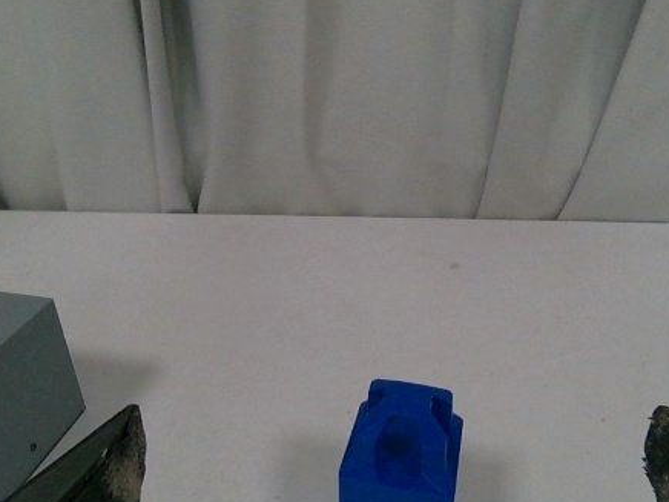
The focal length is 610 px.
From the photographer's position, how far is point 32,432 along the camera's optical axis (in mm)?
317

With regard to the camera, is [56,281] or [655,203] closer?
[56,281]

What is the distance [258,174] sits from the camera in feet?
1.903

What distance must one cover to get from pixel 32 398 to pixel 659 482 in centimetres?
30.7

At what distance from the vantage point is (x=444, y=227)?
1.879ft

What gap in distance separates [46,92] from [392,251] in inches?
13.21

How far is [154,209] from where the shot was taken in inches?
24.03

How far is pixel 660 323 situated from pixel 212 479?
0.330 meters

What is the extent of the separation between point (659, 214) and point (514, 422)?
321 millimetres

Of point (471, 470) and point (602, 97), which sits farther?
point (602, 97)

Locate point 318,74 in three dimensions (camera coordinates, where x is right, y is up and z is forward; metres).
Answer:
(-0.014, 0.147, 0.520)

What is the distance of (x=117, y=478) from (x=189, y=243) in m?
0.480

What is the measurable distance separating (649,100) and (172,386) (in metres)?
0.424

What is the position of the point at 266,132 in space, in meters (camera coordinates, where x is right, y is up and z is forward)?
(-0.061, 0.105, 0.553)

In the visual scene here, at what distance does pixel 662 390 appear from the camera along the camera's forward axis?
1.225 feet

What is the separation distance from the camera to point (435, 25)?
0.491 metres

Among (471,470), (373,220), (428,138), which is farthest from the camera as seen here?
(373,220)

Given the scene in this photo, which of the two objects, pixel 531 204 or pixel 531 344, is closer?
pixel 531 344

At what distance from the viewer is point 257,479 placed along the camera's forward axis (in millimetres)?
314

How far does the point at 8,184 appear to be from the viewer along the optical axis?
2.037ft

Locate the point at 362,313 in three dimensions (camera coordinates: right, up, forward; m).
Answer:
(0.021, -0.047, 0.450)

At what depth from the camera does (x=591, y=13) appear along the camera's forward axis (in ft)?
1.539

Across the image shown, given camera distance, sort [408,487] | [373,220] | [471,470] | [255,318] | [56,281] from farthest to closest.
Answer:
[373,220] > [56,281] > [255,318] > [471,470] > [408,487]
